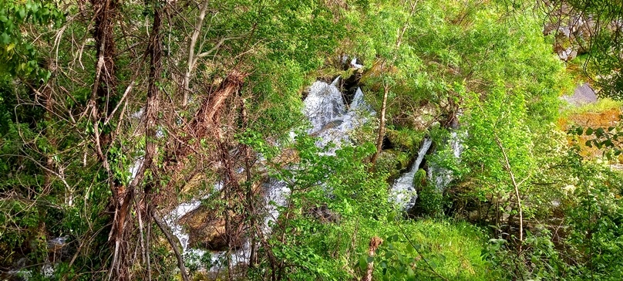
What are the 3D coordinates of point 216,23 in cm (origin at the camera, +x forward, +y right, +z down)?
(659, -168, -206)

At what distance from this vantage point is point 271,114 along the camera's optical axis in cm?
730

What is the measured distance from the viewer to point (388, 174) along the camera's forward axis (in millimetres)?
6348

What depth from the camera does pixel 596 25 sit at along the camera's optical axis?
2943mm

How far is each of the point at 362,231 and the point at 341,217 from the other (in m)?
0.58

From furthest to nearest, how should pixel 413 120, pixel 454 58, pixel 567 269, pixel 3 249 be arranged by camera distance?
pixel 413 120 → pixel 454 58 → pixel 3 249 → pixel 567 269

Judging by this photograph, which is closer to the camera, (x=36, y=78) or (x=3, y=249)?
(x=36, y=78)

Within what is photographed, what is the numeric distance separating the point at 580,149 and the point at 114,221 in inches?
169

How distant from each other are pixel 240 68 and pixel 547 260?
14.5 feet

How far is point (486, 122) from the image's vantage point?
20.2ft

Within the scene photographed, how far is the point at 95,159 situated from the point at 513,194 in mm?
7938

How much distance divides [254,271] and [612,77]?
4986 mm

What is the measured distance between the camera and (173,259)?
501 cm

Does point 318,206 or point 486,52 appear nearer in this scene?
point 318,206

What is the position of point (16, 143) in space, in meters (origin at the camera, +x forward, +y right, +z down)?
(4.55, -3.60, 0.04)

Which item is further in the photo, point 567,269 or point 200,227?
point 200,227

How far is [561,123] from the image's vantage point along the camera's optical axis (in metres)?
14.7

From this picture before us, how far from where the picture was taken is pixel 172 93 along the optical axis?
3748mm

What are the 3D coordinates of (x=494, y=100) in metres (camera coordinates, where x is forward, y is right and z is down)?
(6.39, 3.14, -0.68)

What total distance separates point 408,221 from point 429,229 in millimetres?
531

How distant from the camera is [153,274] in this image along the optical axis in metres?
4.15

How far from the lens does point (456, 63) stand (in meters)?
9.85

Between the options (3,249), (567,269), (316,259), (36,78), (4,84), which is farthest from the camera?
(3,249)
